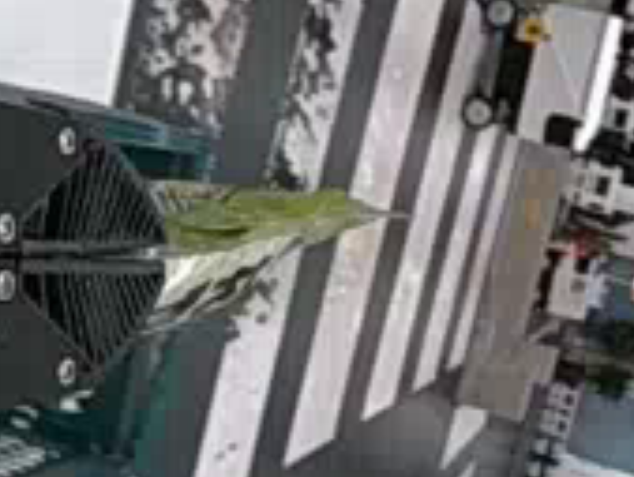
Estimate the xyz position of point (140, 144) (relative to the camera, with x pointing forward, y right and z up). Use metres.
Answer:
(0.452, -0.092, 0.050)

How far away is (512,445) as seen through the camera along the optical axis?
38.195ft

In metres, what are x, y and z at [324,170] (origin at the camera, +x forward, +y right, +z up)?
(2.915, 0.036, 0.238)

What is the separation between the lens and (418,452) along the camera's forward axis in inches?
226.00

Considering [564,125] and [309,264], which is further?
[564,125]

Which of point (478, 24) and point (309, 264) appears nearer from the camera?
point (309, 264)

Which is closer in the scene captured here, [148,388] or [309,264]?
[148,388]

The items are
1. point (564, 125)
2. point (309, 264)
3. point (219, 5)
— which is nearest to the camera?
point (219, 5)

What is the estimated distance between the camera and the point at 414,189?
3.954 metres

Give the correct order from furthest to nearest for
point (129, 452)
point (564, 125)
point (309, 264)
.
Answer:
1. point (564, 125)
2. point (309, 264)
3. point (129, 452)

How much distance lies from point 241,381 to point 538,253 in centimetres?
549.3

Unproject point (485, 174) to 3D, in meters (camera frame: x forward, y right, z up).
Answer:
(5.335, 1.131, 0.423)

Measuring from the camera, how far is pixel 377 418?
4434mm

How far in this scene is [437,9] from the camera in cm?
356.2

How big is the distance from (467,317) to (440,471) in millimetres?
1585

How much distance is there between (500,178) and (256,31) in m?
3.960

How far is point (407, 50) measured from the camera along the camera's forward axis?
337.1 cm

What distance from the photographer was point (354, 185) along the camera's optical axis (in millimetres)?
3202

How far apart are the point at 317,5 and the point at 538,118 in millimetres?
2060

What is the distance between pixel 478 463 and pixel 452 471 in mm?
1676

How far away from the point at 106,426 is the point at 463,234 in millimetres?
4803

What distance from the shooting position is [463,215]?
5.041 metres

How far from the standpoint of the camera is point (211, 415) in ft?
8.552
